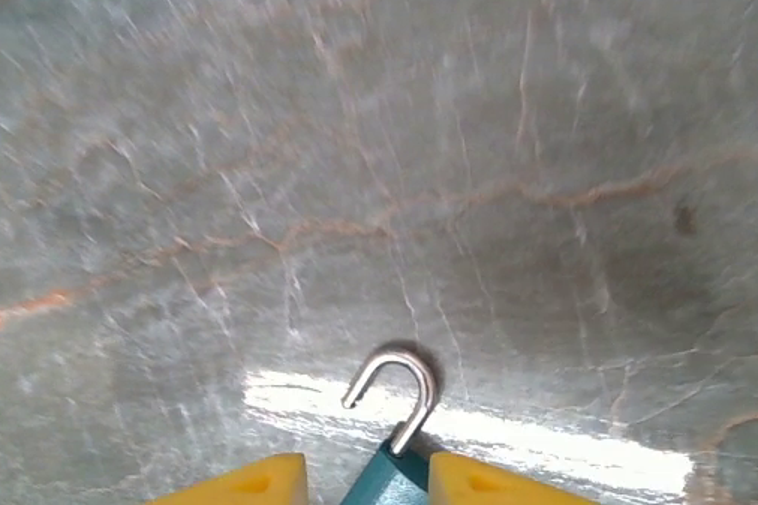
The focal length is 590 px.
Depth aside, aligning with the tiny teal-blue padlock at (390, 495) needs a move of 0.5 cm to the right and 4.3 cm down.
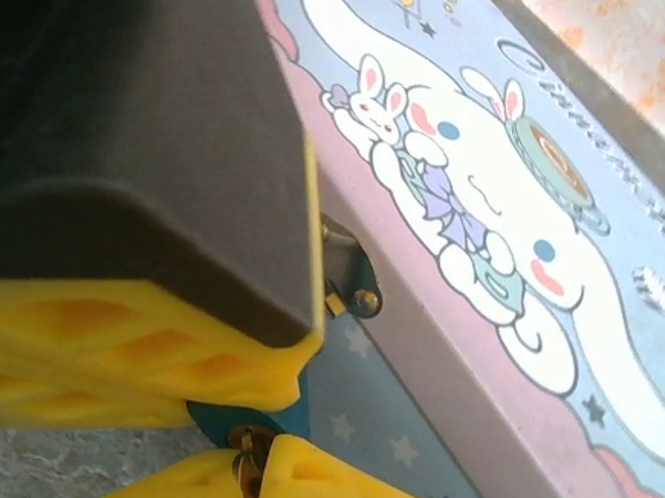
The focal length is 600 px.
Depth aside, aligning with the lid at (496, 239) needs a move of 5.3 cm to the right and 1.7 cm up.
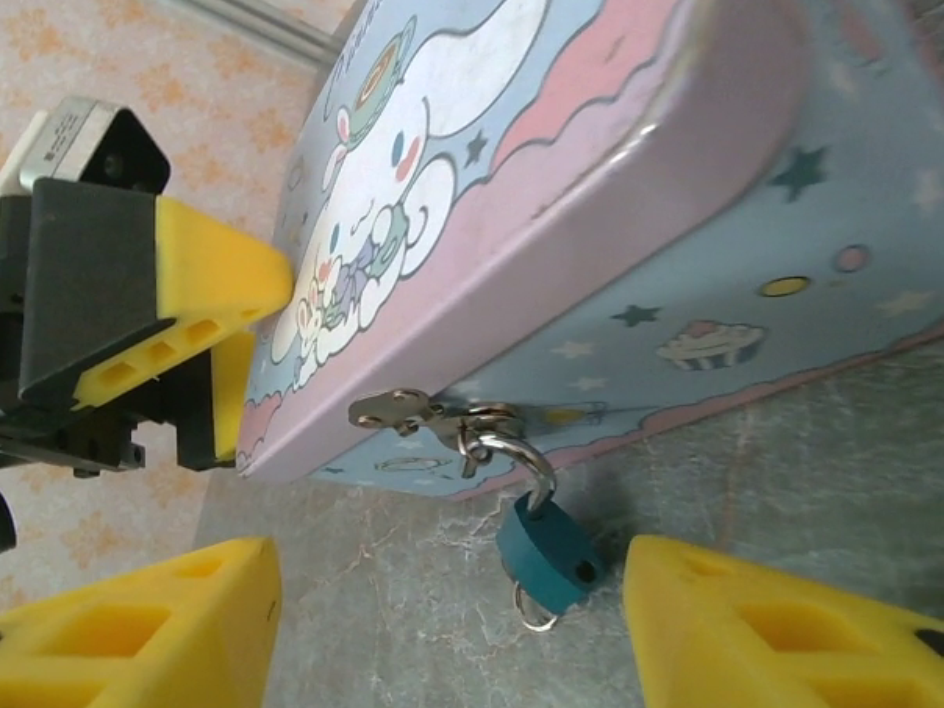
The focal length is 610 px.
Depth aside, aligning with the tilted tin at (569, 169) needs a move of 1.3 cm to the right and 5.9 cm up.
